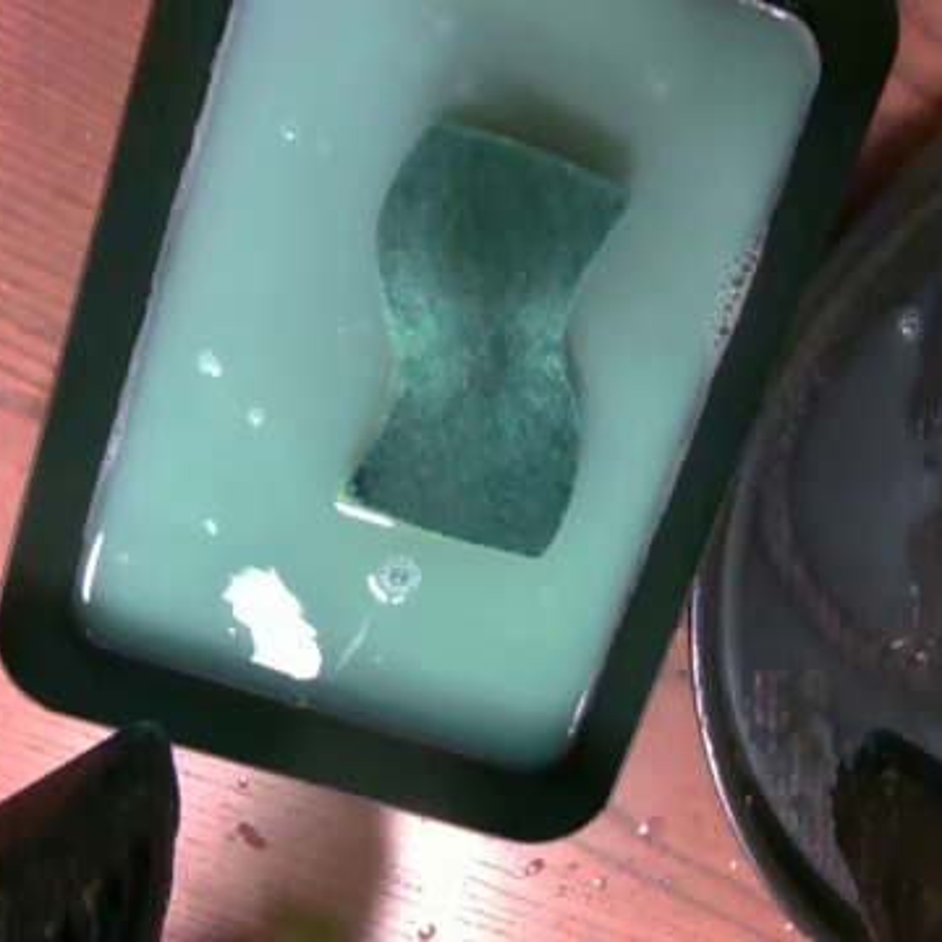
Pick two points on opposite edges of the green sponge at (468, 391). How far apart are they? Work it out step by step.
Actual size ≈ 11.2 cm
Edge pixels: (442, 531), (515, 143)
Apparent size = √((515 - 442)² + (531 - 143)²) = 395 px
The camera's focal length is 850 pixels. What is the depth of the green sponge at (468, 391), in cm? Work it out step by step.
Distance = focal length · actual size / apparent size = 850 · 11.2 / 395 = 24.1 cm
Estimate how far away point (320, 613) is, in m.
0.281
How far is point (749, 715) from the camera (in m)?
0.295
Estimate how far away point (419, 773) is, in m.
0.285
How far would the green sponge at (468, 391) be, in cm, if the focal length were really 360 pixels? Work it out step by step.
Distance = focal length · actual size / apparent size = 360 · 11.2 / 395 = 10.2 cm
